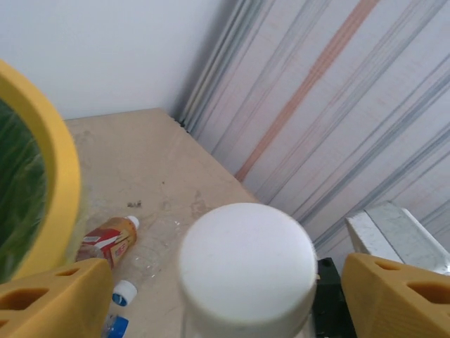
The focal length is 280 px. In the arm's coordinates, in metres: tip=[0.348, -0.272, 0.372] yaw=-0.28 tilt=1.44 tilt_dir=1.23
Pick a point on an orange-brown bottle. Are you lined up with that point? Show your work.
Orange-brown bottle: at (109, 239)
Spot straight below the gripper: below the picture
Offset right in the picture ≈ -0.042 m
Offset up in the picture ≈ 0.205 m
Picture right, in the arm's axes = (cos(yaw), sin(yaw)) = (cos(-0.28), sin(-0.28)) = (0.961, -0.276)
Picture up, in the arm's axes = (-sin(yaw), cos(yaw)) = (0.276, 0.961)
Move = offset right × picture right + offset up × picture up = -0.042 × (0.961, -0.276) + 0.205 × (0.276, 0.961) = (0.016, 0.209) m
New position = tip + move = (0.348, -0.272) + (0.016, 0.209) = (0.364, -0.063) m
Length of the move = √(0.016² + 0.209²) = 0.210 m
Lined up (within 0.02 m)? 0.210 ≥ 0.02, so no
